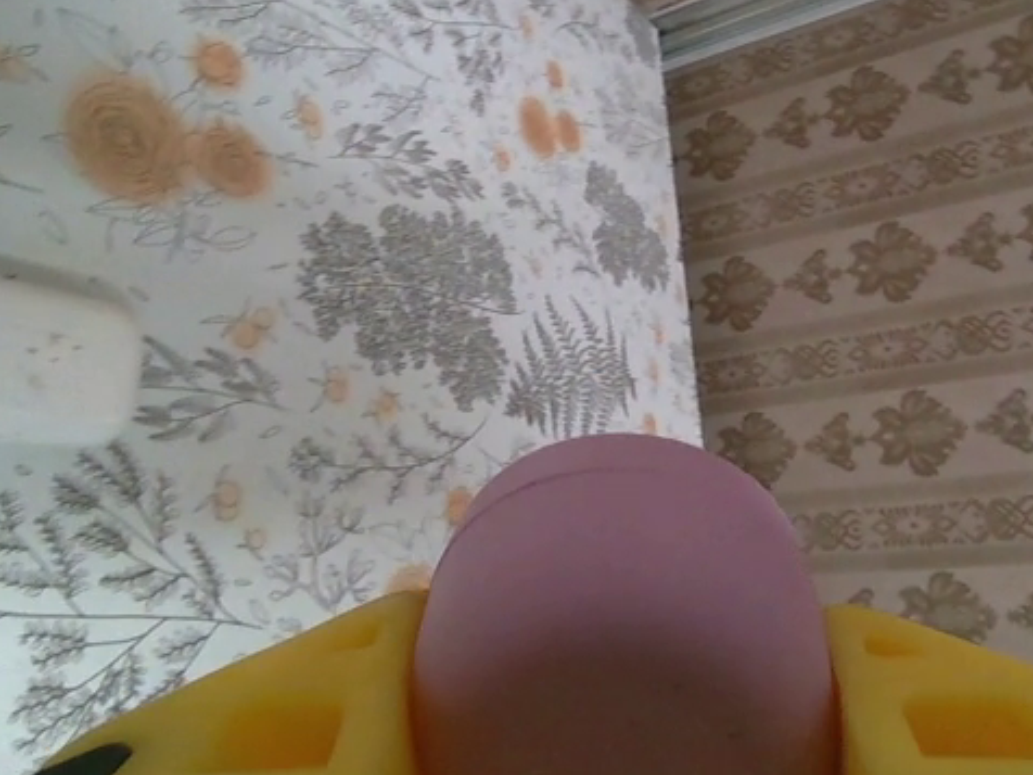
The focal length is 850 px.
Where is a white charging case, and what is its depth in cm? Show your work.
Position in the image: (20, 361)
Endpoints: (21, 441), (28, 282)
Size in pixels = √((28 − 21)² + (441 − 282)²) = 159 px
Real size ≈ 4.4 cm
Distance = focal length × real size / size in pixels = 850 × 4.4 / 159 = 23.5 cm
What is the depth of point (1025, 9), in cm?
67.1
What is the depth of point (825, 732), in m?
0.070
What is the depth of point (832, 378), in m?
0.706
